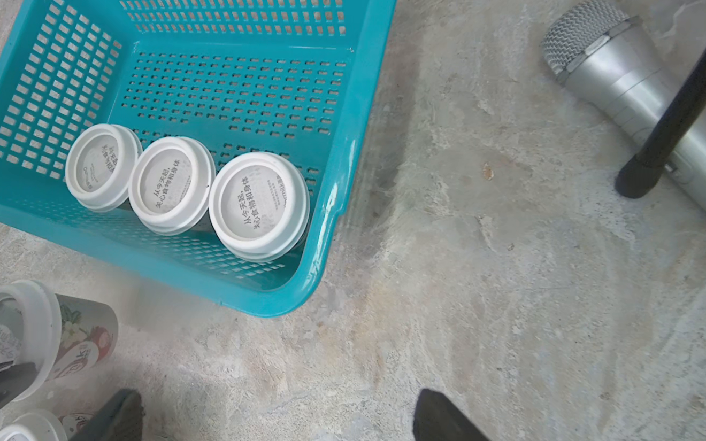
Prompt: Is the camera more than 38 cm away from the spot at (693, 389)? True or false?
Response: false

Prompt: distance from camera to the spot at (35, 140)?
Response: 30.2 cm

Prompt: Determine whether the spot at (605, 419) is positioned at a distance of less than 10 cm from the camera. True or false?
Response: false

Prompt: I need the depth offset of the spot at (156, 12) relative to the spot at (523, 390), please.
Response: 7.0 cm

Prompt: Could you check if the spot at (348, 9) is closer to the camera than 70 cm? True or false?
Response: true

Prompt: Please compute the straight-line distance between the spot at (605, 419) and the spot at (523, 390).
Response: 4.3 cm

